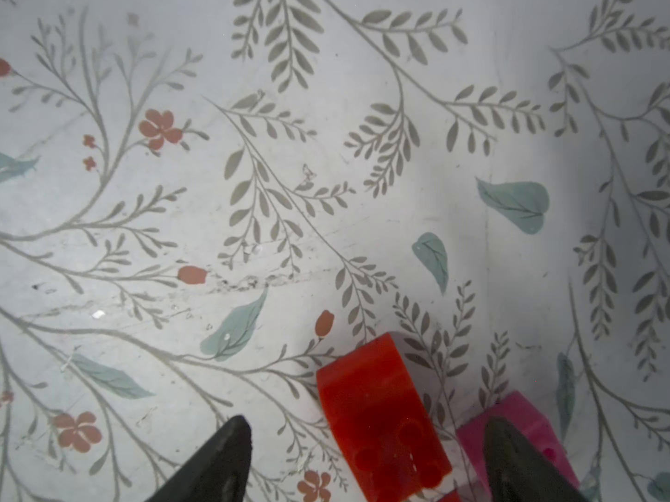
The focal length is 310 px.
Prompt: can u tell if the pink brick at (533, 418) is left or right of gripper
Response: The answer is right.

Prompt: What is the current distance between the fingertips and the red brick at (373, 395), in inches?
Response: About 0.6 in from the red brick at (373, 395).

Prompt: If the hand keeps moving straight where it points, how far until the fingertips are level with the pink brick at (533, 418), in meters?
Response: About 0.017 m, forward only.

